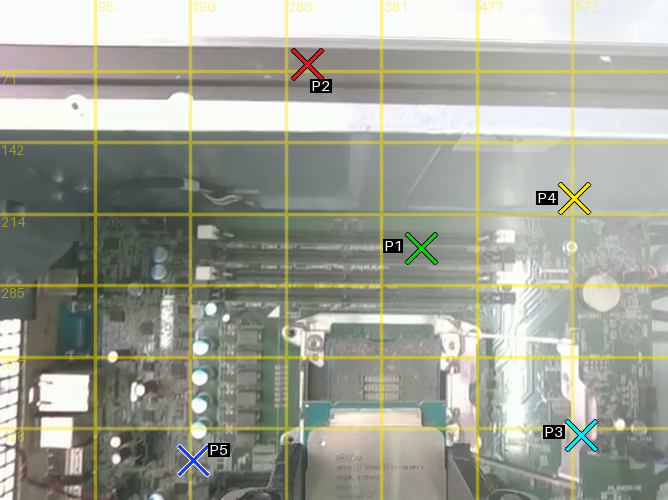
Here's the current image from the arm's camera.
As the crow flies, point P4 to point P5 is 23 cm.
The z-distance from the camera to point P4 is 22 cm.
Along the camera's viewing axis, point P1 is 25 cm out.
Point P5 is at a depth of 25 cm.
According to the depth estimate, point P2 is 11 cm from the camera.
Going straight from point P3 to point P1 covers 11 cm.
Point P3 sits 19 cm from the camera.
